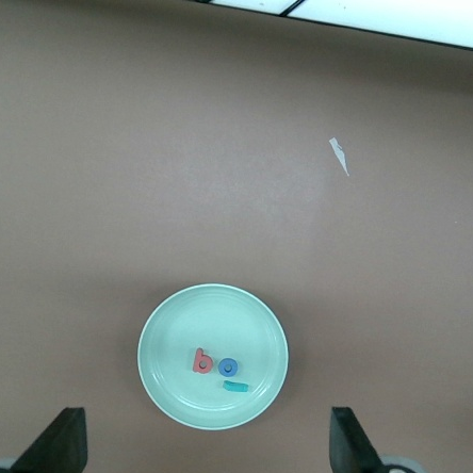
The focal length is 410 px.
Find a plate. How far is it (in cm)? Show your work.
Location: (212, 351)
Edges: (160, 304), (264, 408)
Size in the image = sqrt((264 - 160)^2 + (408 - 304)^2) = 147 px
Physical size: about 19.7 cm
Distance = focal length * physical size / size in the image = 410 * 19.7 / 147 = 54.9 cm
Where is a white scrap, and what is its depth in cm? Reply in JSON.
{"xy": [337, 148], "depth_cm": 54.9}
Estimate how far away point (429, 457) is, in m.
0.586
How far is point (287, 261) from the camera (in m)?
0.561
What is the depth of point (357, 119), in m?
0.547
